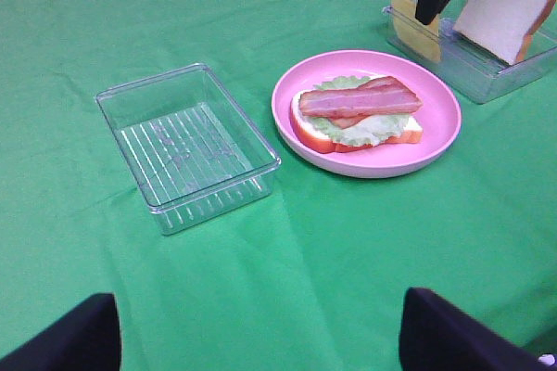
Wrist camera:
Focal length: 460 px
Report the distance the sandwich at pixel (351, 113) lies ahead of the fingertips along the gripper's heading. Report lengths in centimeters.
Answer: 40.3
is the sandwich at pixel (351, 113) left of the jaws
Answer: nope
